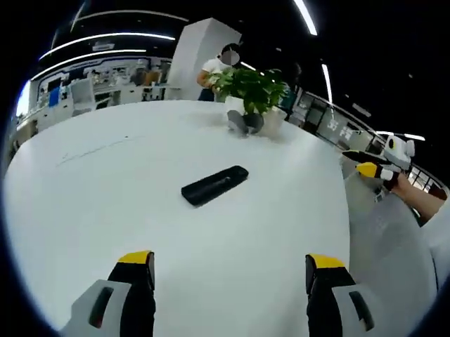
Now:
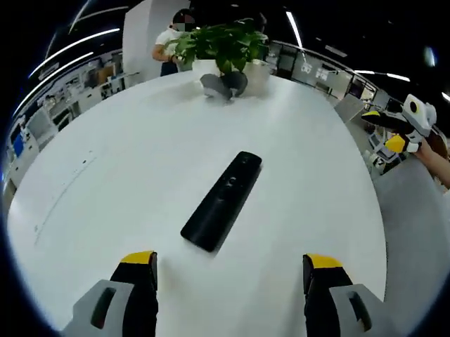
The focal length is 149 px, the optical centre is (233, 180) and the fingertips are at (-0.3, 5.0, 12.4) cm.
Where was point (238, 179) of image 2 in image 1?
[230, 178]
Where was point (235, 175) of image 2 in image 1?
[229, 177]
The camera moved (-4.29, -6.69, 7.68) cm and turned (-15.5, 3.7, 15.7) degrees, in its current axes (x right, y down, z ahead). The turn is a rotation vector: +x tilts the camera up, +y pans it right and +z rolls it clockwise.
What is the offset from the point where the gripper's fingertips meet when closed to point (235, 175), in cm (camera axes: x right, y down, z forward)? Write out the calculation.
Match in image 1: (229, 177)
Lens distortion: small
Without the rotation = (229, 177) rotated by (15.5, -3.7, -15.7) degrees = (213, 138)
Parallax in y = 138 - 175 = -37 px
Pixels from centre = 138 - 180 = -42 px
Depth = (focal length * move down - pixels from centre * move ahead) / parallax = (149 * (-6.69) - (-42) * 7.68) / (-37) = (-996.81 - (-322.56)) / (-37) = -674.25 / (-37) = 18.2 cm
Right of the camera = (x - centre x) * depth / focal length = (235 - 233) * 18.2 / 149 = 0.2 cm
Down from the camera = (y - centre y) * depth / focal length = (175 - 180) * 18.2 / 149 = -0.6 cm
From the fingertips = (right, down, depth) - fingertips = (0.2, -0.6, 18.2) - (-0.3, 5.0, 12.4) = (0.5, -5.6, 5.8) cm
Would the fingertips close on that exact spot? no
